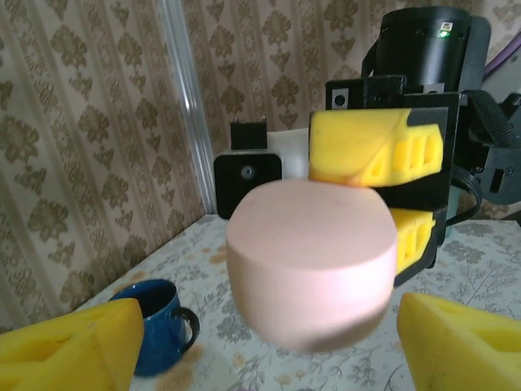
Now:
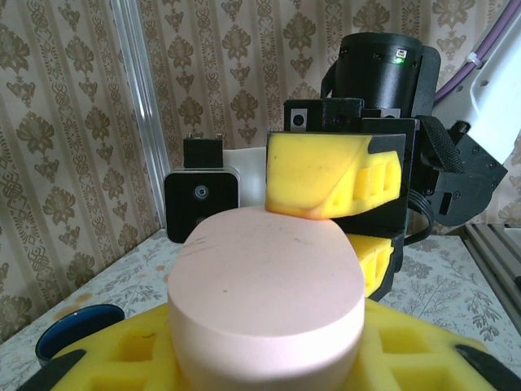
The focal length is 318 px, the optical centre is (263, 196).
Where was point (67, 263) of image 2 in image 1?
[123, 244]
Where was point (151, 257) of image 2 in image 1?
[197, 241]
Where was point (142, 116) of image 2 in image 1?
[187, 106]
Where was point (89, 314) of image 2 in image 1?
[145, 287]
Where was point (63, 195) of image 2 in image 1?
[118, 181]
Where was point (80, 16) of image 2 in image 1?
[129, 13]
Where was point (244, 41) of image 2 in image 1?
[284, 25]
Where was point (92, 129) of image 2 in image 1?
[142, 120]
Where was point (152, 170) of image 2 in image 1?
[196, 158]
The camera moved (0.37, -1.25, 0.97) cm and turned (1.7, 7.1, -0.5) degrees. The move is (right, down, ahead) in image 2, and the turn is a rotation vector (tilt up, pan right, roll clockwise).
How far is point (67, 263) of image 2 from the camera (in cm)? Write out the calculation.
Same point in image 1: (123, 244)
Lens distortion: small
With the camera's turn undone = (123, 244) rotated by (-1.7, -7.1, 0.5) degrees = (72, 256)
Disparity in y = 256 - 263 = -7 px, too small to triangulate
Estimated depth ~ 60.2 cm
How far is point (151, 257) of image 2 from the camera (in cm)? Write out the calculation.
Same point in image 1: (197, 241)
Lens distortion: small
With the camera's turn undone = (197, 241) rotated by (-1.7, -7.1, 0.5) degrees = (154, 252)
Disparity in y = 252 - 257 = -5 px, too small to triangulate
Estimated depth ~ 69.3 cm
